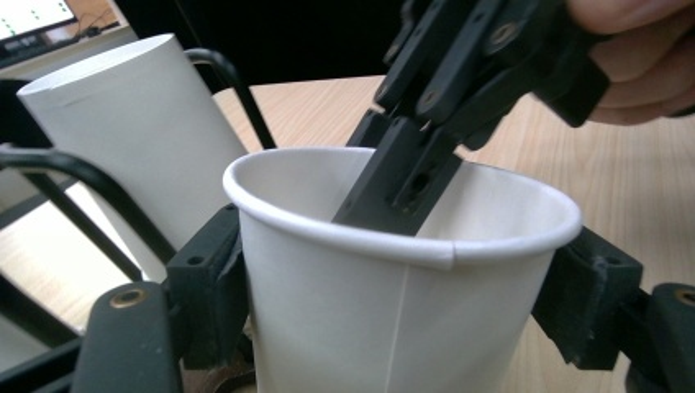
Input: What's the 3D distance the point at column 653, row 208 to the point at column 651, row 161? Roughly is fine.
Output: 5 cm.
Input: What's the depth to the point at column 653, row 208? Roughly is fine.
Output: 19 cm.
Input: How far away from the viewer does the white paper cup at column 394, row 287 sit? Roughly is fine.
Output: 5 cm.
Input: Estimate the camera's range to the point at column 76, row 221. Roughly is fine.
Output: 16 cm.
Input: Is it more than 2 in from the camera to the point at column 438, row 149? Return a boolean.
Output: True
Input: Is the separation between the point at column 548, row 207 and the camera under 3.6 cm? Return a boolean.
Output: False
